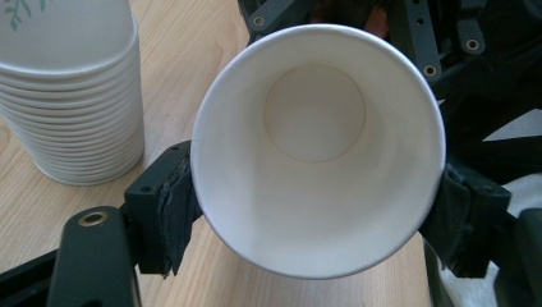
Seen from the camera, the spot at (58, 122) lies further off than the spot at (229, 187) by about 44 mm.
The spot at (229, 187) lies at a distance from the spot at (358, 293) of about 172 mm.
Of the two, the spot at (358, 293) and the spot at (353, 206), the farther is the spot at (358, 293).
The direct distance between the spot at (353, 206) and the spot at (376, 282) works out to 157 mm.
